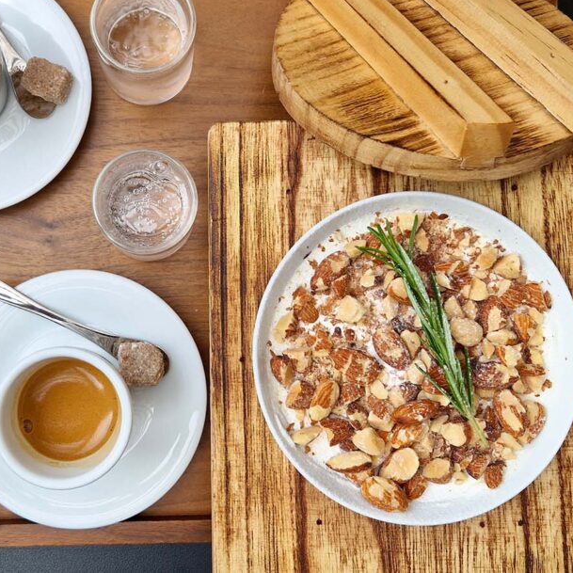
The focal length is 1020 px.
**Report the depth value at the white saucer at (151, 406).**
50.3 cm.

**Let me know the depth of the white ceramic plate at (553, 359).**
47.2 cm.

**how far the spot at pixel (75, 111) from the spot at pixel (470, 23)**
19.5 cm.

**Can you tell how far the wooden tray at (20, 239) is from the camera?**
52.8 cm.

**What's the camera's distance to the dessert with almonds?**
47.2 cm.

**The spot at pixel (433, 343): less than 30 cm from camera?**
No.

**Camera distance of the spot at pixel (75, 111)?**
51.3 cm.

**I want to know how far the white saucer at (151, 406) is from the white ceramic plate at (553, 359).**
19.1 cm.

